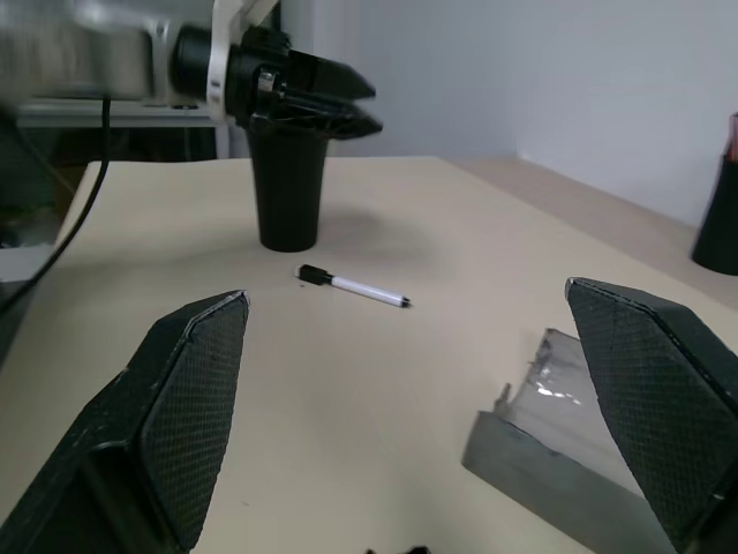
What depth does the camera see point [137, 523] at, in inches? Approx. 2 inches.
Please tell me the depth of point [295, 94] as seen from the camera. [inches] Approx. 12 inches.
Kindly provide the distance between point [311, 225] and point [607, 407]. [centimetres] Approx. 39 centimetres.
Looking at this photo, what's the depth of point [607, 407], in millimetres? Approx. 85 millimetres.
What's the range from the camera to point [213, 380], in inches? Approx. 3 inches.
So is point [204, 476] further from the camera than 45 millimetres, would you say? Yes.
